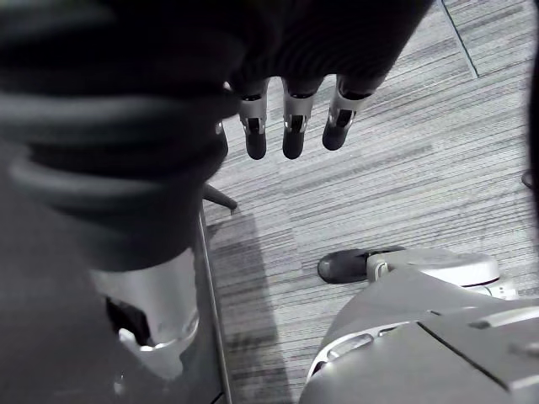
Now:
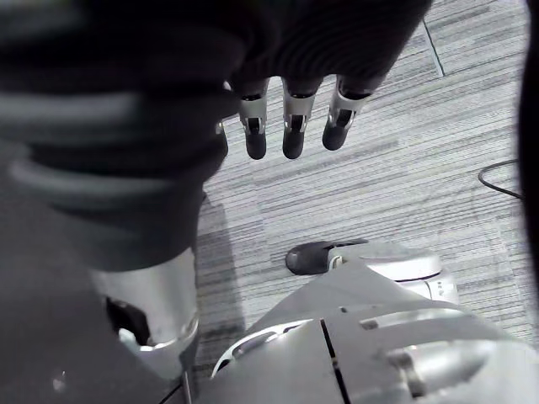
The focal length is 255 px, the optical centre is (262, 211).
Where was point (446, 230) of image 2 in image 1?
[489, 235]
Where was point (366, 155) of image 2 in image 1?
[398, 160]
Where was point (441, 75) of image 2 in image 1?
[475, 76]
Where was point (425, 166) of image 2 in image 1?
[463, 169]
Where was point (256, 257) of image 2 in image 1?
[287, 265]
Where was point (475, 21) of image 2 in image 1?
[507, 21]
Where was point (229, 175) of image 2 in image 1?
[258, 185]
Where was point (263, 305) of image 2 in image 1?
[295, 314]
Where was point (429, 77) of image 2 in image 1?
[463, 79]
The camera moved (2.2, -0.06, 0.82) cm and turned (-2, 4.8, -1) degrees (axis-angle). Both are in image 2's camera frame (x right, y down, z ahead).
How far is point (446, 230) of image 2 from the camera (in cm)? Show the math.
Same point in image 1: (489, 235)
Lens distortion: small
Corrected for the turn = (489, 235) rotated by (2, -4.8, 1) degrees = (452, 228)
Disparity in x = 452 - 446 = 6 px, too small to triangulate
Depth by eye ~ 55.0 cm
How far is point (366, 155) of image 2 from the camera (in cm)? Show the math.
Same point in image 1: (398, 160)
Lens distortion: small
Corrected for the turn = (398, 160) rotated by (2, -4.8, 1) degrees = (373, 155)
Disparity in x = 373 - 366 = 7 px, too small to triangulate
Depth by eye ~ 61.2 cm
